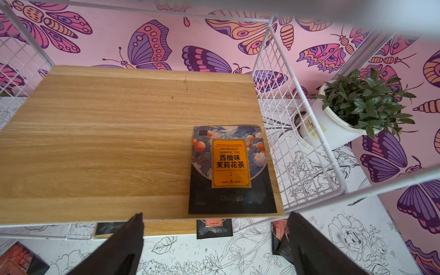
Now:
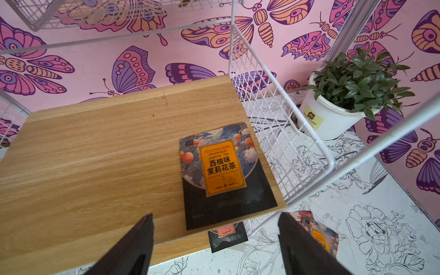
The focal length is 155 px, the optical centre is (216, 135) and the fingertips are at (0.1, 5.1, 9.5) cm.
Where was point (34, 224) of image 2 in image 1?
[50, 173]
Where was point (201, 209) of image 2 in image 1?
[204, 198]
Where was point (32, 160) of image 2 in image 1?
[51, 112]
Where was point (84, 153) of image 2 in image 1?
[101, 117]
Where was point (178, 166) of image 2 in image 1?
[189, 152]
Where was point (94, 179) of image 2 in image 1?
[108, 144]
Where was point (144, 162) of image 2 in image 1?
[157, 140]
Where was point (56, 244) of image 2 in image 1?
[65, 196]
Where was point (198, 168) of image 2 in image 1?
[208, 159]
